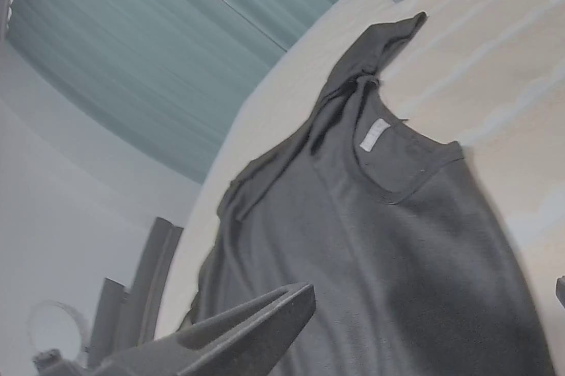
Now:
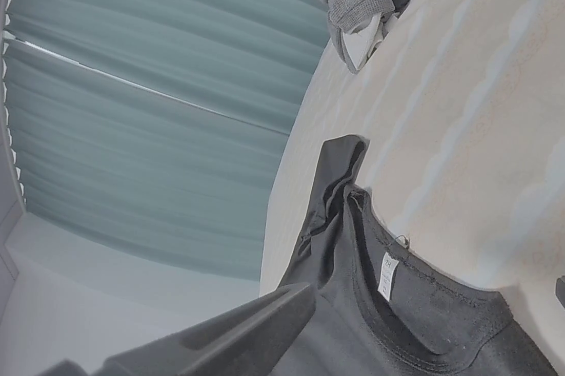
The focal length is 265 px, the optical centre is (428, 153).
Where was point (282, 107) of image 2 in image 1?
[292, 25]
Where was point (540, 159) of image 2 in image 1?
[548, 65]
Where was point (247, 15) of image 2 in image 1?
out of view
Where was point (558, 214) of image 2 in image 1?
[553, 93]
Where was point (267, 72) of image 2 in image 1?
out of view
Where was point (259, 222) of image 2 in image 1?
[222, 126]
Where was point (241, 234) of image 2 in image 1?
[200, 131]
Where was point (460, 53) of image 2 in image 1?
[506, 2]
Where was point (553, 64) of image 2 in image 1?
out of view
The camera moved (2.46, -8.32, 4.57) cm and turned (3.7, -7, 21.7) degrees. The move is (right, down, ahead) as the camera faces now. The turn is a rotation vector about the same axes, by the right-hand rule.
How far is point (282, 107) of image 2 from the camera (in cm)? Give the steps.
Match in image 1: (292, 25)
Lens distortion: too large to triangulate
Depth ≈ 149.9 cm
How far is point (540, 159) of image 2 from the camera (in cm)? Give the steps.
Match in image 1: (548, 65)
Lens distortion: too large to triangulate
Depth ≈ 11.8 cm
